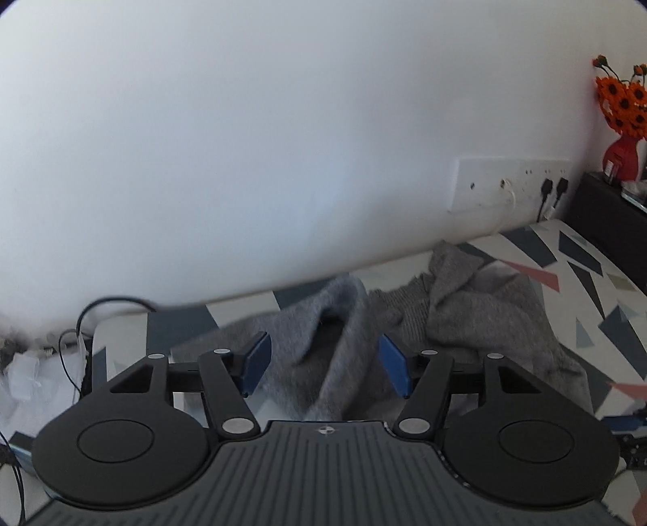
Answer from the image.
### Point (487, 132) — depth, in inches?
13.9 in from the camera.

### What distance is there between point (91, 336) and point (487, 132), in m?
It comes to 0.633 m.

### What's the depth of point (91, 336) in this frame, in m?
Estimated at 0.328 m.

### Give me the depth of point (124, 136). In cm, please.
It's roughly 22.0 cm from the lens.

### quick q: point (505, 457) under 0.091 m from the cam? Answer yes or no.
Yes.

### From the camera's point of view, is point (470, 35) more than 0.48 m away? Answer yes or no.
No.

